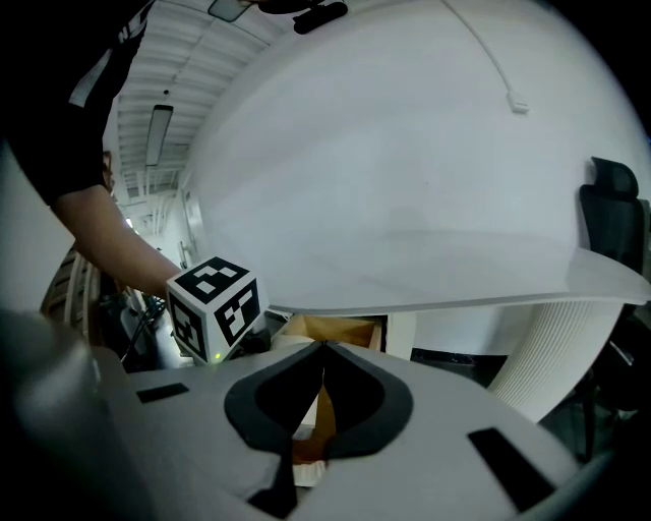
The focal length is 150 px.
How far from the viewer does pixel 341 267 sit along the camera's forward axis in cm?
83.0

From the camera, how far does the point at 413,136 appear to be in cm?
47.4

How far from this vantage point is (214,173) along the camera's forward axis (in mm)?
1176

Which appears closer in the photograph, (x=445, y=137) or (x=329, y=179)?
(x=445, y=137)

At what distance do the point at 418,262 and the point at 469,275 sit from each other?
0.241 metres

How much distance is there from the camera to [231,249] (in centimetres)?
136.4

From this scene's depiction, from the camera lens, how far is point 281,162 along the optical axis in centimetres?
80.2

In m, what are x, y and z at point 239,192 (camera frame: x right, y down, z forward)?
(-0.688, -0.545, 1.064)

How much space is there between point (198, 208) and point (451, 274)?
2437 millimetres

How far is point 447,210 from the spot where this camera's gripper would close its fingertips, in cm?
68.5

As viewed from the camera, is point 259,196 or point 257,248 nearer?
point 259,196

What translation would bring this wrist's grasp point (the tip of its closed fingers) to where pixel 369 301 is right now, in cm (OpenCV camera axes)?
(24.2, 16.6, 70.4)

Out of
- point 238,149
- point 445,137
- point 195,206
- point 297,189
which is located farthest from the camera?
point 195,206

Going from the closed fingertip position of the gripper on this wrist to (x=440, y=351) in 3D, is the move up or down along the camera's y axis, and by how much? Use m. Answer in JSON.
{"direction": "down", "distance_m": 0.485}

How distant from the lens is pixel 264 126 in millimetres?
770

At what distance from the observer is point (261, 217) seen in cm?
101.6

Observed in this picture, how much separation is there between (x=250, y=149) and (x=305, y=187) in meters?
0.585

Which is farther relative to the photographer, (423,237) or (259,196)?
(259,196)

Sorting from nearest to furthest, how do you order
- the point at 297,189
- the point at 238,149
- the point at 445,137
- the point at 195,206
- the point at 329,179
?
the point at 445,137, the point at 329,179, the point at 297,189, the point at 238,149, the point at 195,206

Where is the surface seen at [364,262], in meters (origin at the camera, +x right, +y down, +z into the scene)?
(0.189, 0.002, 0.755)

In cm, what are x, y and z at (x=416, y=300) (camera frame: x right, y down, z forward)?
(44.0, 19.1, 68.1)

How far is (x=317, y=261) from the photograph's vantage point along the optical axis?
0.893m

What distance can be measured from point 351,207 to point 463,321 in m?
0.822

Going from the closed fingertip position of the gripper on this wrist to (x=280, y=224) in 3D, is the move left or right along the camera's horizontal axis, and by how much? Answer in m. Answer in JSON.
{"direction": "left", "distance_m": 0.291}

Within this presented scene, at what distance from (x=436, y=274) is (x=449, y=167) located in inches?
17.72

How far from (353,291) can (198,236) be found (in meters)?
2.148

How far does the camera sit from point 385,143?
536mm
